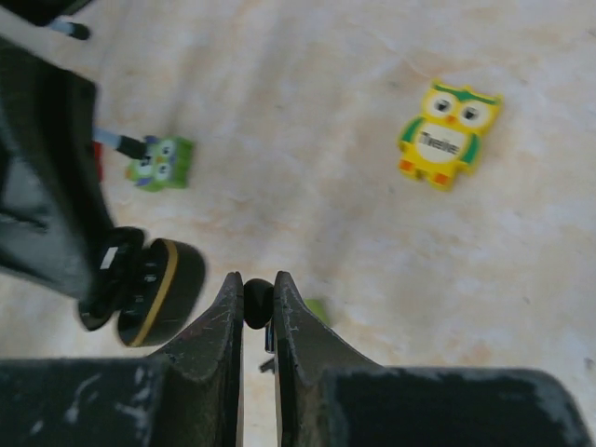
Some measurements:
Work out how far the spot at 496,347 is from the camera's viewpoint.
A. 11.9 cm
B. 2.5 cm
C. 25.6 cm
D. 5.5 cm
C. 25.6 cm
what depth is the spot at 212,144 at
A. 22.0 cm
B. 38.4 cm
B. 38.4 cm
Depth to the spot at 433,234, please.
A. 16.1 cm
B. 28.5 cm
C. 9.1 cm
D. 5.1 cm
B. 28.5 cm
is the spot at 371,340 further away than 18 cm from cam
A. Yes
B. No
A. Yes
Checking: how far is the spot at 332,286 from my camera right now?
A. 30.7 cm
B. 20.6 cm
A. 30.7 cm
